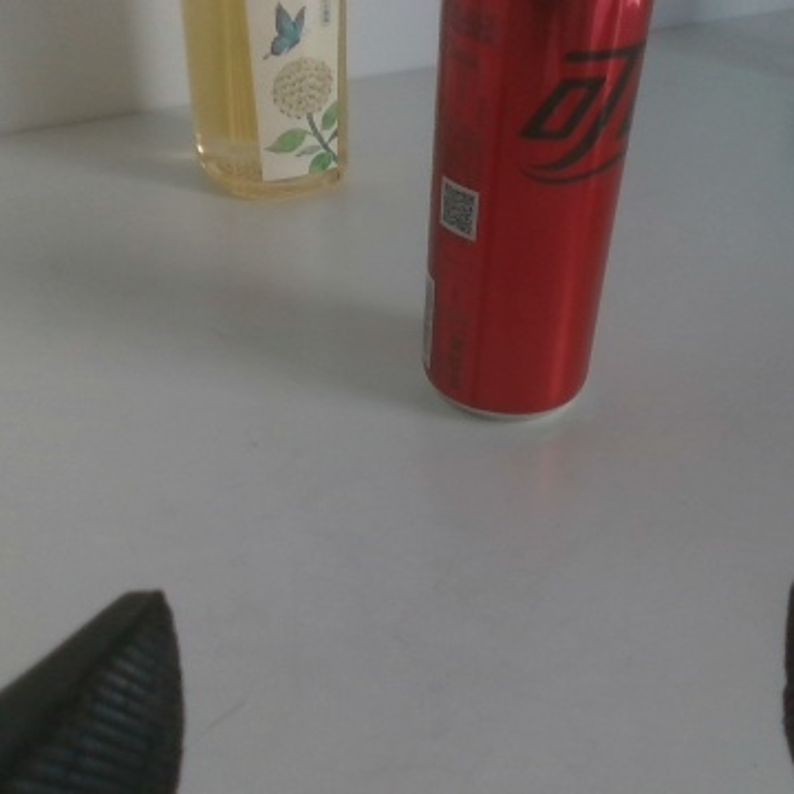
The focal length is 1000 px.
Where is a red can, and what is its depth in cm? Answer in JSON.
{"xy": [539, 56], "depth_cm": 25.1}
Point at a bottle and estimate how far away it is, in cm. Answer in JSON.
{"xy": [265, 45], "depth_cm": 40.9}
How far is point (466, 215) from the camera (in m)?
0.284
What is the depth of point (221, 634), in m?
0.241
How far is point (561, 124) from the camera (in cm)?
26.2
